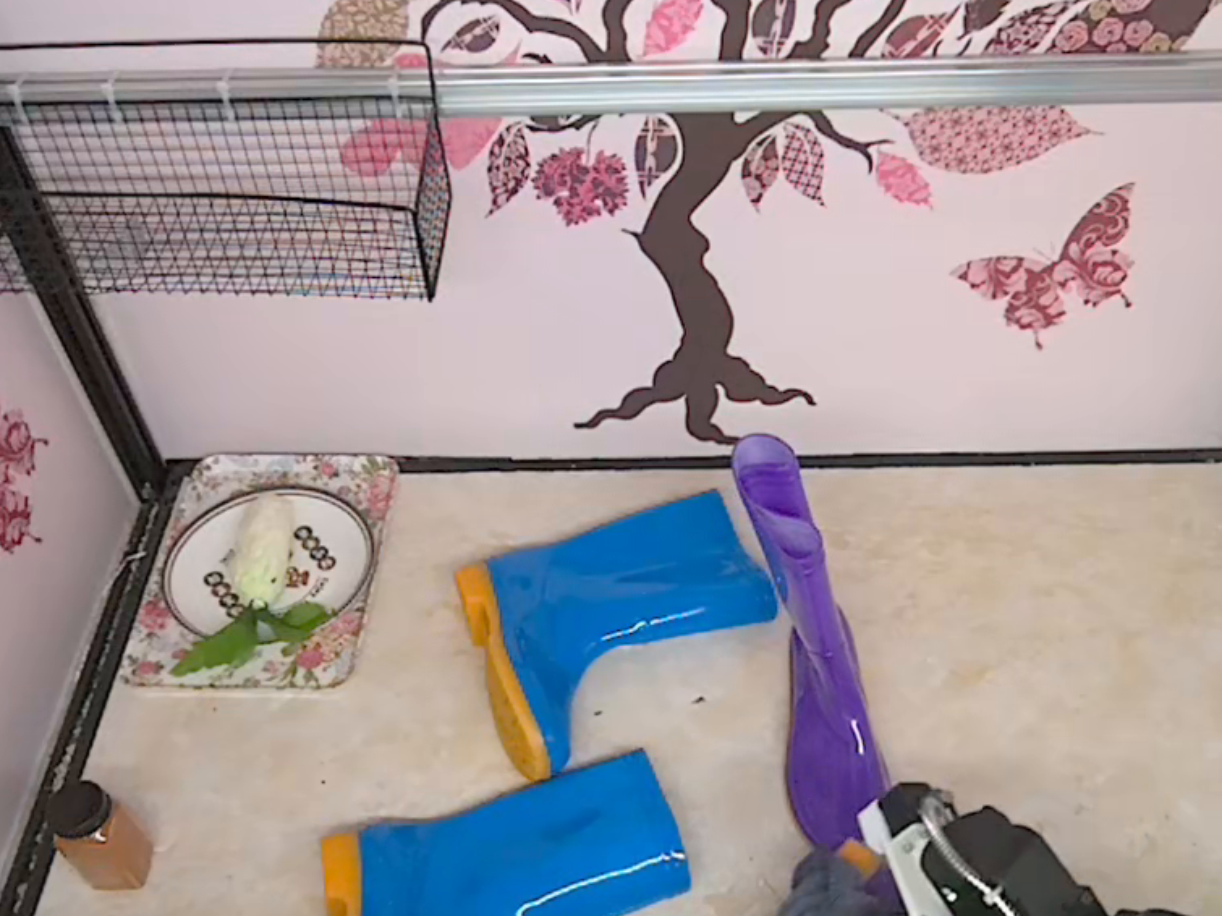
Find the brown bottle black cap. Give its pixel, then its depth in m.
(106, 843), 0.876 m
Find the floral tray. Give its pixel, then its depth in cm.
(167, 640), 108.6 cm
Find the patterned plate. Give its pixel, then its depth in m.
(330, 554), 1.145 m
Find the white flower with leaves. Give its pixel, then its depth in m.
(263, 534), 1.108 m
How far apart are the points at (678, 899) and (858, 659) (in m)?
0.27
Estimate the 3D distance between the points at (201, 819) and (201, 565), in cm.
26.6
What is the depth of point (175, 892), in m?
0.94
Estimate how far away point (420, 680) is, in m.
1.06
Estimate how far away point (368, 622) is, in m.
1.09
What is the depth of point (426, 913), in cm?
87.5
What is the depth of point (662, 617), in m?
1.06
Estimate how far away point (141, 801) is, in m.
0.99
